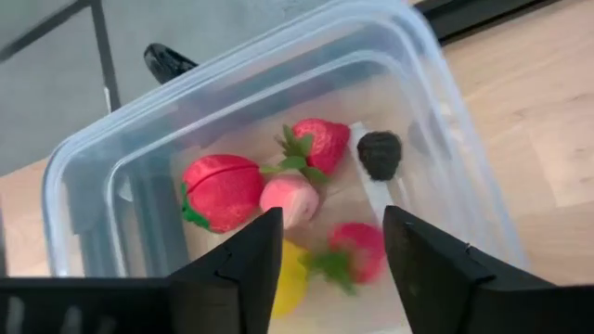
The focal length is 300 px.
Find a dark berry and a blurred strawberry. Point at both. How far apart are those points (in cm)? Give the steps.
Dark berry: pixel (380, 152), depth ≈ 16.2 cm
Blurred strawberry: pixel (357, 252), depth ≈ 16.7 cm
Difference across the image ≈ 5.7 cm
Depth difference = 16.7 - 16.2 = 0.5 cm
Total distance = √(difference across the image² + depth difference²) = √(5.7² + 0.5²) = 5.7 cm
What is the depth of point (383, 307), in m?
0.173
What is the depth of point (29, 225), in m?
0.261
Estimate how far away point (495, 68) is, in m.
0.164
